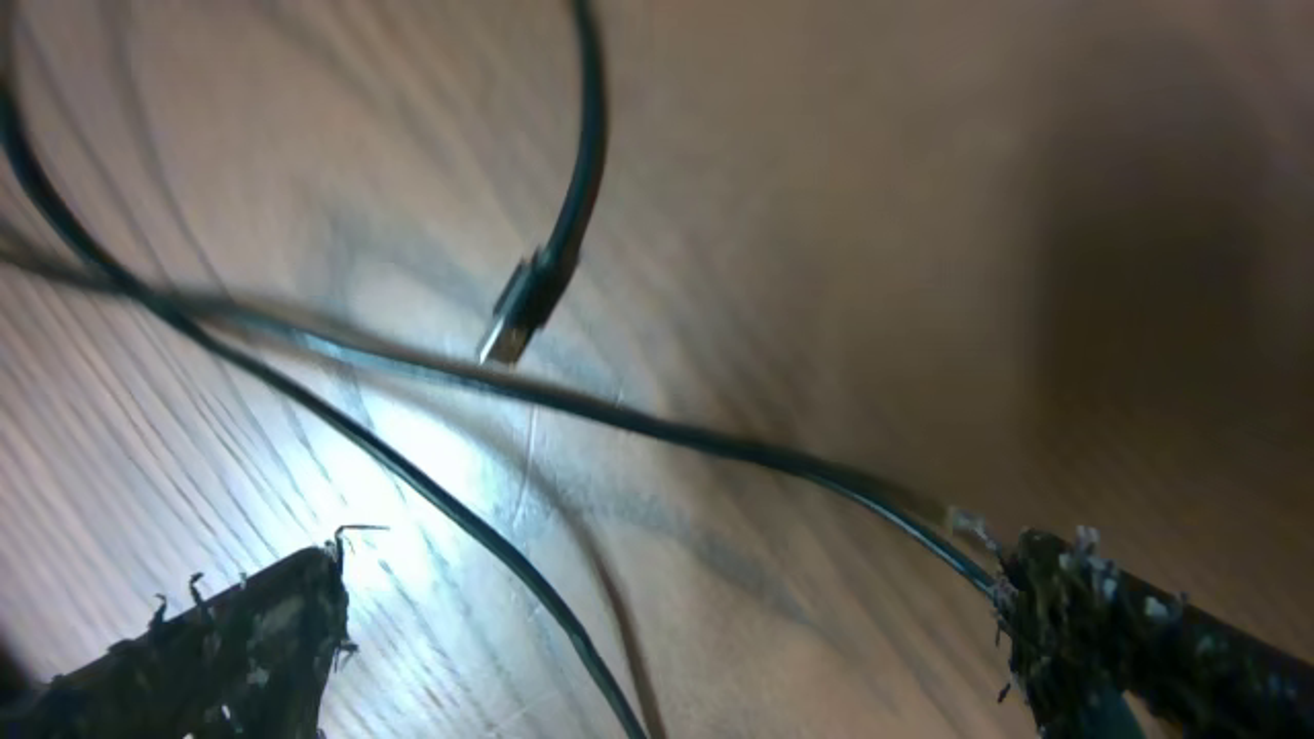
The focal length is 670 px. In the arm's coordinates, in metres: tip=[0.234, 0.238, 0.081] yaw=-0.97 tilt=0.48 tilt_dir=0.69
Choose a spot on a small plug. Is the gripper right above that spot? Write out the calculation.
Small plug: at (540, 278)
Going straight down, the gripper lands at: (667, 505)
Gap right in the image ≈ -0.036 m
Gap up in the image ≈ 0.064 m
Image right, in the arm's axes = (cos(yaw), sin(yaw)) = (cos(-0.97), sin(-0.97)) = (0.565, -0.825)
Image up, in the arm's axes = (-sin(yaw), cos(yaw)) = (0.825, 0.565)
Move = gap right × image right + gap up × image up = -0.036 × (0.565, -0.825) + 0.064 × (0.825, 0.565) = (0.032, 0.066) m
New position = tip + move = (0.234, 0.238) + (0.032, 0.066) = (0.266, 0.304) m
Length of the move = √(0.032² + 0.066²) = 0.073 m
Lined up (within 0.02 m)? 0.073 ≥ 0.02, so no
